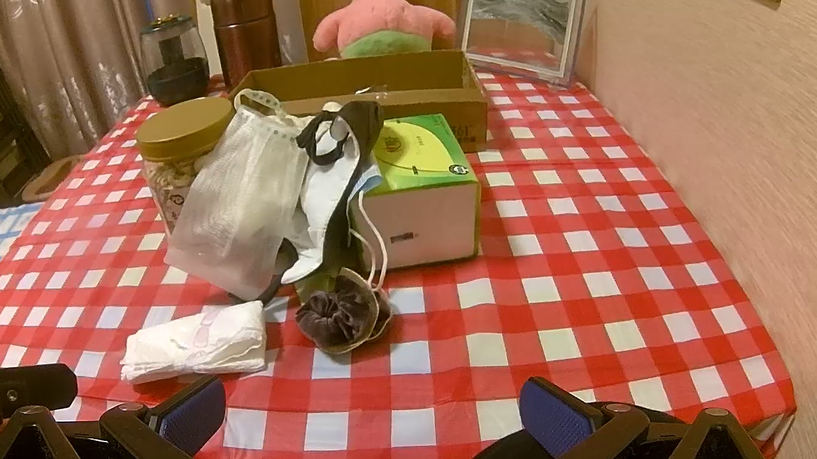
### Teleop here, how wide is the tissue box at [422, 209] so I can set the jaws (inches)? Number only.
3.3

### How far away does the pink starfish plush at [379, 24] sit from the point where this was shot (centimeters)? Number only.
65.1

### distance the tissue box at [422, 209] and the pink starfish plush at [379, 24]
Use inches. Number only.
18.7

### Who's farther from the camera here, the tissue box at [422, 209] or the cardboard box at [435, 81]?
cardboard box

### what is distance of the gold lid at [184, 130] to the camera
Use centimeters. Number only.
33.5

